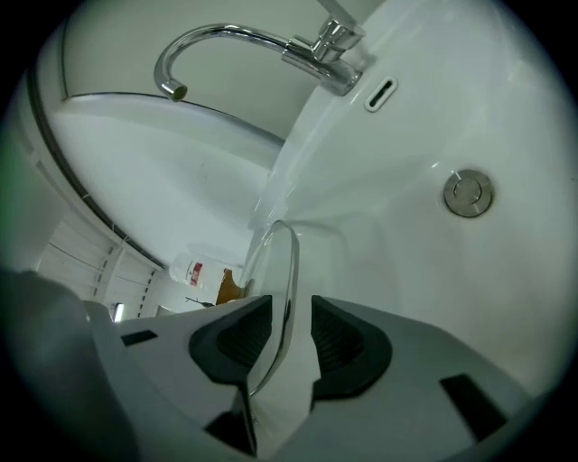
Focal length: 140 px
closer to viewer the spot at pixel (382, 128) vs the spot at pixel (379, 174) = spot at pixel (382, 128)
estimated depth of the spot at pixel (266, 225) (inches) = 19
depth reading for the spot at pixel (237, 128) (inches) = 14
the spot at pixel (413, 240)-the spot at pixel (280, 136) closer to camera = spot at pixel (413, 240)
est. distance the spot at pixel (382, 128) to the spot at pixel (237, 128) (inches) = 16
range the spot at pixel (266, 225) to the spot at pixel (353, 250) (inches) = 13
